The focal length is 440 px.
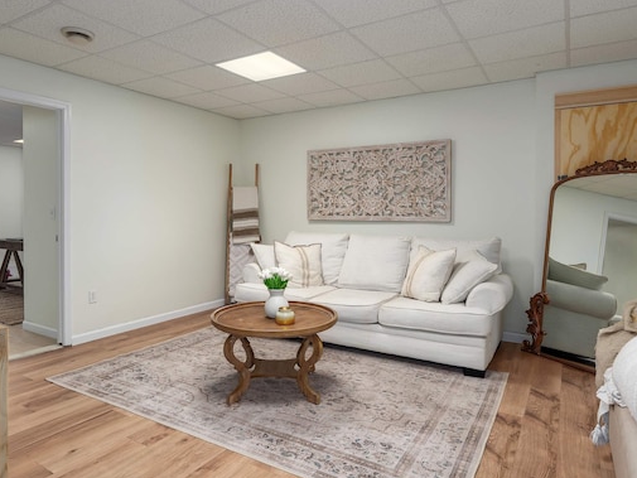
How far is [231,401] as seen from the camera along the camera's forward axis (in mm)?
2613

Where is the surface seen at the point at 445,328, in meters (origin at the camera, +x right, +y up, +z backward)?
(0.90, -0.64, -3.20)

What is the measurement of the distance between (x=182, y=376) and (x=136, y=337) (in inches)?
46.5

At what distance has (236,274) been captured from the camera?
526 cm

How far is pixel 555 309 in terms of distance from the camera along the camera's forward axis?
3.63 meters

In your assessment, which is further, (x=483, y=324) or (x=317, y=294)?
(x=317, y=294)

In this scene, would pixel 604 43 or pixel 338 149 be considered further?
pixel 338 149

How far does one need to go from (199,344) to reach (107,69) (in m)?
2.45

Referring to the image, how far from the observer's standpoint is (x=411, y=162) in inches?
175

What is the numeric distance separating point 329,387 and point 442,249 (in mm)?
1746

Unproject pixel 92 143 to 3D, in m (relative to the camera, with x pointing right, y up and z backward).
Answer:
(-2.03, 0.86, -3.80)

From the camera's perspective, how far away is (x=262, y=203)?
545 cm

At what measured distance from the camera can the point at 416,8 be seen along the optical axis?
8.25ft

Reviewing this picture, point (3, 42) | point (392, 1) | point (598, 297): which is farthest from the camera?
point (598, 297)

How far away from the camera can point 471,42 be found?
9.98ft

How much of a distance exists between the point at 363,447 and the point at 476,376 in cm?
131

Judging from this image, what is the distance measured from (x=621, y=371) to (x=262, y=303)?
222cm

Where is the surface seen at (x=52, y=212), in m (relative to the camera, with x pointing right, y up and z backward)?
(-2.44, 0.24, -3.88)

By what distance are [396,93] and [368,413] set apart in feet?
10.1

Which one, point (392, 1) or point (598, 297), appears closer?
point (392, 1)

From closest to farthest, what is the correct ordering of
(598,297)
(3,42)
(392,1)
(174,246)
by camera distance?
(392,1) → (3,42) → (598,297) → (174,246)

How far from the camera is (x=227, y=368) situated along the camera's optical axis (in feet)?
10.5

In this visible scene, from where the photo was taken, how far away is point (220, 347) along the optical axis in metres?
3.70
